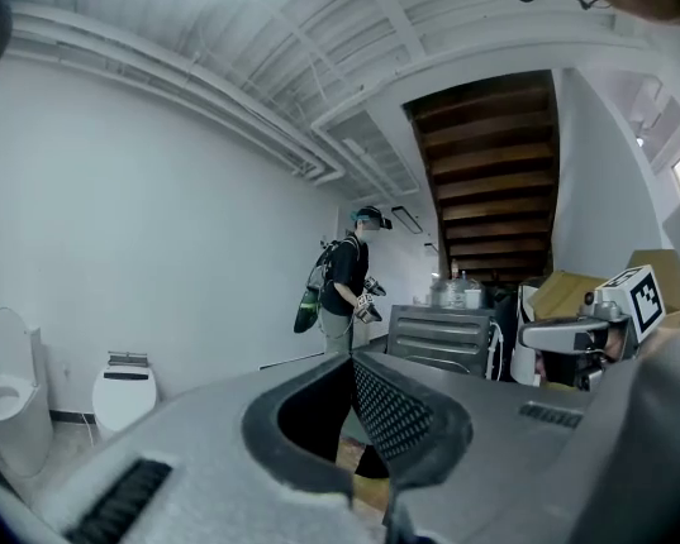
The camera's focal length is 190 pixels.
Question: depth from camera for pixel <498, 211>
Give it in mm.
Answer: 1543mm, roughly.

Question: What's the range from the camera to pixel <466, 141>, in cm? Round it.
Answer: That's 125cm.

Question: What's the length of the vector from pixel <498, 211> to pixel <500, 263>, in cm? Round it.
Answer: About 80cm.

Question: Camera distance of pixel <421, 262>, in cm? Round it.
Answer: Looks like 533cm.

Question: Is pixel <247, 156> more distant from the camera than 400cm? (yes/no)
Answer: No

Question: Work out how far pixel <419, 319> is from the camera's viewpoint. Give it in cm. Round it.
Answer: 93cm, roughly.

